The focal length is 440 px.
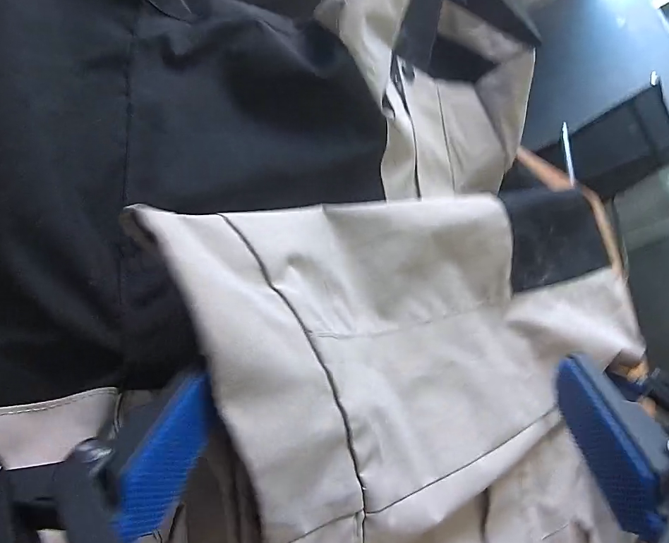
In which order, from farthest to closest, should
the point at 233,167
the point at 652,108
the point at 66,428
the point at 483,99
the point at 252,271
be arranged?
1. the point at 652,108
2. the point at 483,99
3. the point at 233,167
4. the point at 252,271
5. the point at 66,428

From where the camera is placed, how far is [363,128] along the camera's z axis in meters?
0.249

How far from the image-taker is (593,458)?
8.5 centimetres

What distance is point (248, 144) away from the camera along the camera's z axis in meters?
0.201

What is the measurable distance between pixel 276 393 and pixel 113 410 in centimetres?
5.8

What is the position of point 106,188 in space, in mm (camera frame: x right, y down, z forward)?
(-88, -30, 148)

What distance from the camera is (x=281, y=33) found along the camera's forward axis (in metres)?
0.225

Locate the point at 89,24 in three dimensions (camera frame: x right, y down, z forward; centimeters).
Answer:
(-11.1, -10.4, 14.6)

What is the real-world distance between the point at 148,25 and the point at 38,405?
0.560 ft

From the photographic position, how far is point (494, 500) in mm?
228

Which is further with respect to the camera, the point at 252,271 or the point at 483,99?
the point at 483,99

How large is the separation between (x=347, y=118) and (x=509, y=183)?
20.7 centimetres

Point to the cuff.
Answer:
(342, 407)

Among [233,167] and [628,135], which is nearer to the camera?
[233,167]

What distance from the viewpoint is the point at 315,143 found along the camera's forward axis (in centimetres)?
22.9

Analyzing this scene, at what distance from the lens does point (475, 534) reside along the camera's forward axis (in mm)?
212

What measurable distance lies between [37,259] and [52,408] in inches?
1.88

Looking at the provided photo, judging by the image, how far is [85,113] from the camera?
0.476 feet
